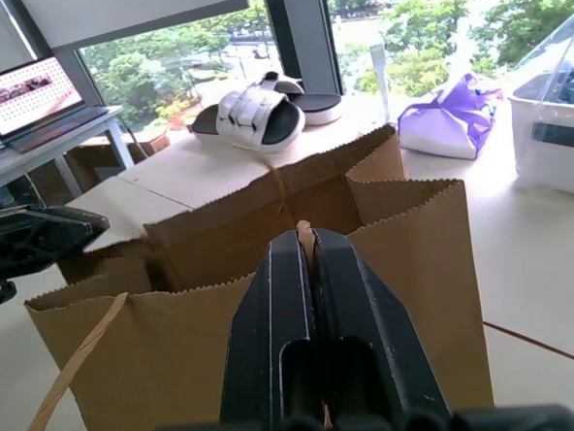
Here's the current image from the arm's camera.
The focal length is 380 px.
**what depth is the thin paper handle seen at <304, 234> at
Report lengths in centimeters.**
9.3

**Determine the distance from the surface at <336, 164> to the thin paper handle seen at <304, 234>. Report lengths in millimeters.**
104

